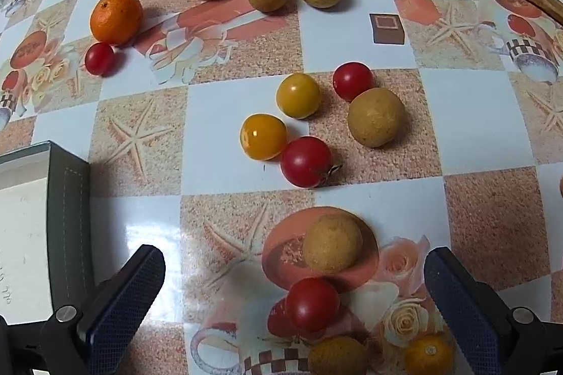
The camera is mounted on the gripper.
The brown fruit at (378,114) width (centimetres)?

The brown fruit at (378,114) has a width of 2.7 centimetres.

How far away from the viewer does the brown fruit at (378,114) sit (centimetres)?

The image puts the brown fruit at (378,114) at a depth of 13.3 centimetres.

